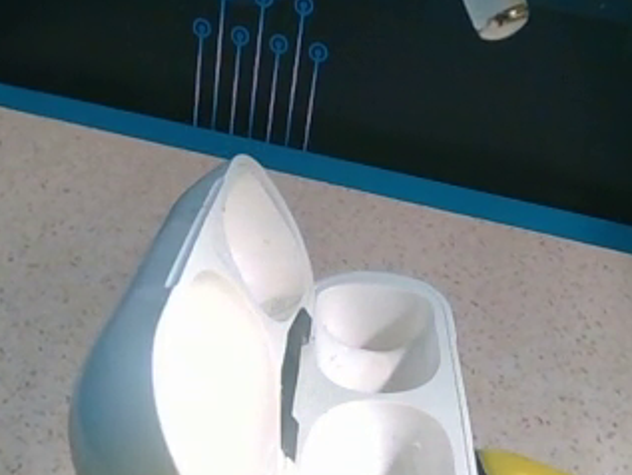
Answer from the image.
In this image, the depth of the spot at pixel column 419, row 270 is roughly 22.4in.
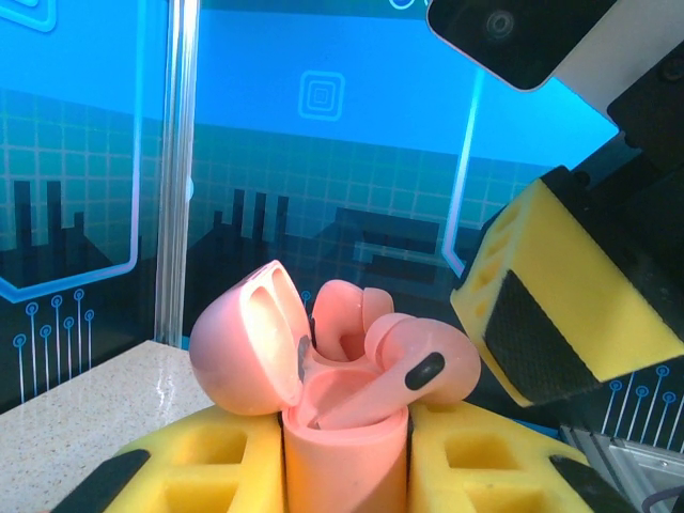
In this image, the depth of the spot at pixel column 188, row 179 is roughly 30.2in.
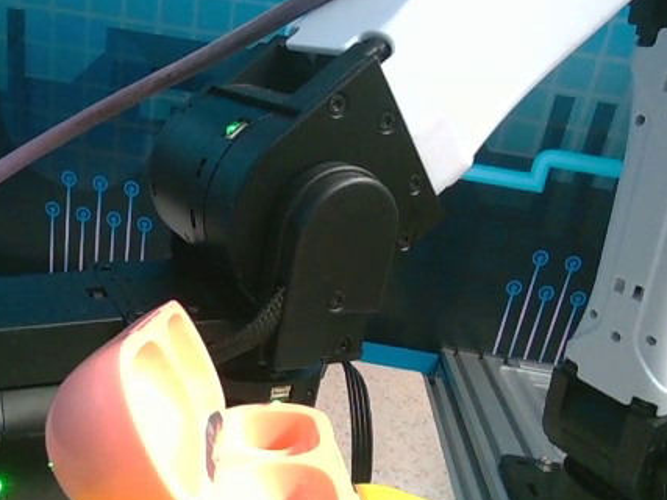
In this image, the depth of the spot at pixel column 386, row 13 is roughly 6.9in.
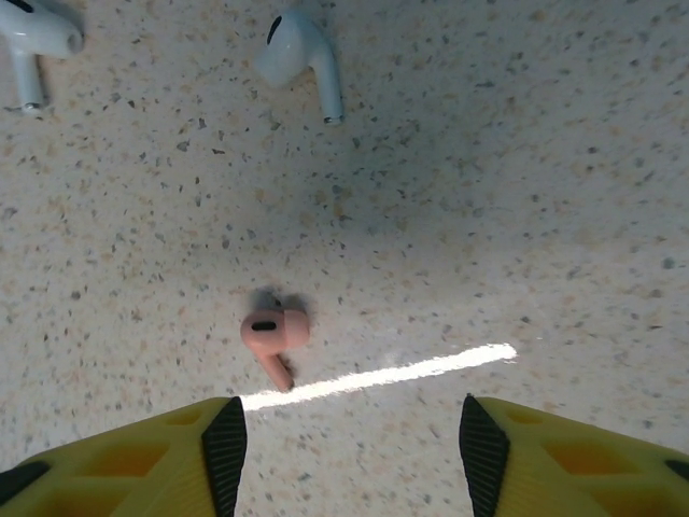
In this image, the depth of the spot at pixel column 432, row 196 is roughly 5.3in.
